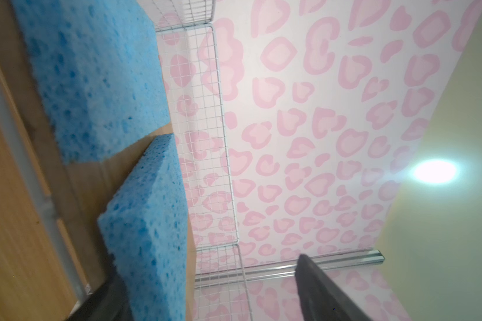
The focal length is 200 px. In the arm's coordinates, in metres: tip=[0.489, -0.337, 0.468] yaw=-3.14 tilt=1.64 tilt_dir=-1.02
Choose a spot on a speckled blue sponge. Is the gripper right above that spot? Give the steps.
Speckled blue sponge: pixel (86, 26)
Where the gripper would land: (169, 273)
Gap right in the image ≈ -0.093 m
Gap up in the image ≈ -0.037 m (measured in the arm's xy plane; from this camera angle, the point appears above the landing spot)
Image right, in the arm's axes = (cos(yaw), sin(yaw)) = (cos(-3.14), sin(-3.14)) = (-1.000, -0.002)
Image up, in the arm's axes = (-sin(yaw), cos(yaw)) = (0.002, -1.000)
Move = gap right × image right + gap up × image up = -0.093 × (-1.000, -0.002) + (-0.037) × (0.002, -1.000) = (0.093, 0.037) m
Target = tip + move = (0.489, -0.337) + (0.093, 0.037) = (0.582, -0.300) m
Length of the move = √(0.093² + 0.037²) = 0.100 m
Lined up (within 0.02 m)? 0.100 ≥ 0.02, so no
